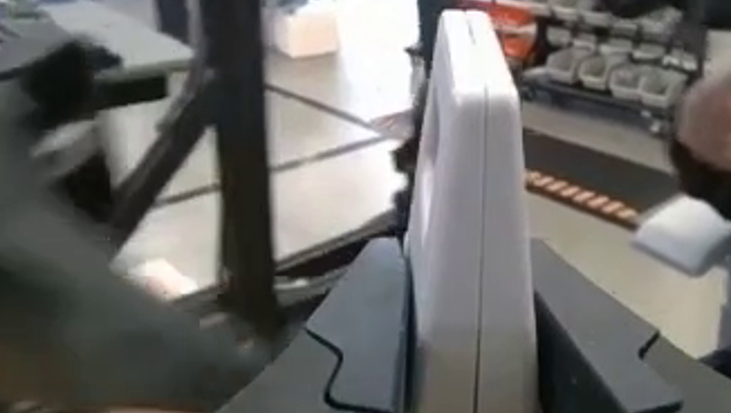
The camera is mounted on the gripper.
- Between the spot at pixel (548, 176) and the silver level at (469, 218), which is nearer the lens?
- The silver level at (469, 218).
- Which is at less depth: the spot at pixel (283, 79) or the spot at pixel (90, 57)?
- The spot at pixel (90, 57).
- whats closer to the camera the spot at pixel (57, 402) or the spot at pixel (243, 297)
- The spot at pixel (57, 402).
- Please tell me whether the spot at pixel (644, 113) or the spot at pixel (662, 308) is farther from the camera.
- The spot at pixel (644, 113).
